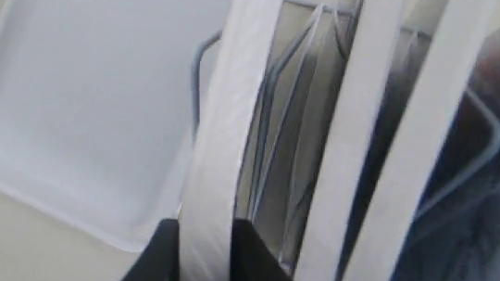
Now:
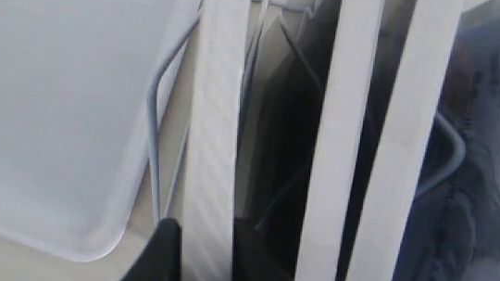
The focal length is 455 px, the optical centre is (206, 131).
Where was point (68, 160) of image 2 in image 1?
[125, 153]
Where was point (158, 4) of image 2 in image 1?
[220, 7]
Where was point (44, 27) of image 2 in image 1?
[112, 27]
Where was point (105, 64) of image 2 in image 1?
[165, 63]
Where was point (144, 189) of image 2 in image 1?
hidden
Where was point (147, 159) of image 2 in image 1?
hidden
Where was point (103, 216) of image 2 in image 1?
[154, 209]
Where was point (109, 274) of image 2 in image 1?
hidden
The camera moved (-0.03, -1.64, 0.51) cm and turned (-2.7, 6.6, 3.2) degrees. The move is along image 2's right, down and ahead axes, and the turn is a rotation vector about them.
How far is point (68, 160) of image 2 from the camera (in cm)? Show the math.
Same point in image 1: (125, 153)
Lens distortion: small
Without the rotation = (125, 153) rotated by (2.7, -6.6, -3.2) degrees = (71, 138)
Parallax in y = 138 - 160 = -22 px
Pixels from centre = 138 - 131 = 7 px
Depth = (focal length * move down - pixels from centre * move ahead) / parallax = (455 * (-1.64) - 7 * 0.51) / (-22) = (-746.2 - 3.57) / (-22) = -749.77 / (-22) = 34.1 cm
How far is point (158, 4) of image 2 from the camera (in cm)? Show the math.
Same point in image 1: (220, 7)
Lens distortion: small
Without the rotation = (220, 7) rotated by (2.7, -6.6, -3.2) degrees = (160, -16)
Parallax in y = -16 - 4 = -20 px
Pixels from centre = -16 - 131 = -147 px
Depth = (focal length * move down - pixels from centre * move ahead) / parallax = (455 * (-1.64) - (-147) * 0.51) / (-20) = (-746.2 - (-74.97)) / (-20) = -671.23 / (-20) = 33.6 cm
